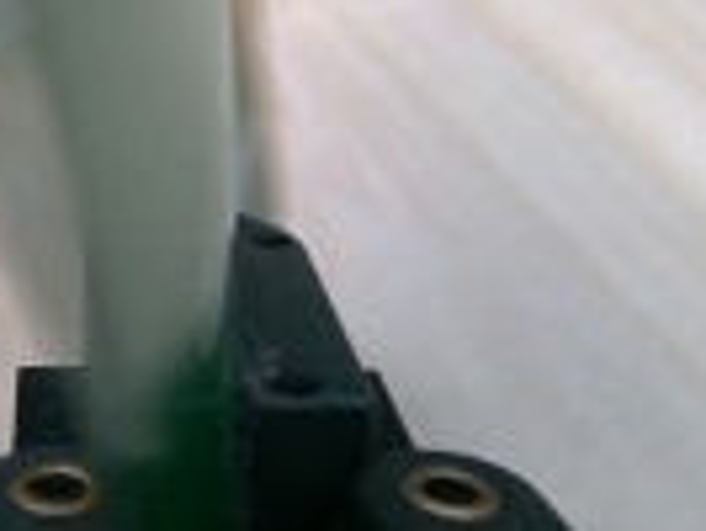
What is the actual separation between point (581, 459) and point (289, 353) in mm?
194

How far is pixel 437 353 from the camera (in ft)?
0.918

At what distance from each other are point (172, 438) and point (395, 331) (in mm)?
206

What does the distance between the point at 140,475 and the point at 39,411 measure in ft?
0.050

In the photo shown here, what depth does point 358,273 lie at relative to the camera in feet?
0.957

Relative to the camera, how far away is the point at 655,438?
0.879 feet

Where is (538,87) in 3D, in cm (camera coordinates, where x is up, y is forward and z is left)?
(4.7, 32.2, -4.7)

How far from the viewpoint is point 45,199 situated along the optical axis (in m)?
0.306

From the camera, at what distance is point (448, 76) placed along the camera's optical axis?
326mm

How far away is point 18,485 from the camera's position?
7.0 centimetres

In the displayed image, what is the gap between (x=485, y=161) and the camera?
12.19 inches

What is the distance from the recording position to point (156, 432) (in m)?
0.077

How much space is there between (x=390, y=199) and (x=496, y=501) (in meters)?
0.233

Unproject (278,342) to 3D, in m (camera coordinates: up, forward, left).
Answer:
(-0.005, 0.082, 0.005)

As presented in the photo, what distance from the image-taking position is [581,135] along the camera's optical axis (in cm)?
31.4

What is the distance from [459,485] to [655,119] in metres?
0.255

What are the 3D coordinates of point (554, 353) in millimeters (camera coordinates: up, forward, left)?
(-19, 280, -43)

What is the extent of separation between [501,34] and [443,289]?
85 millimetres
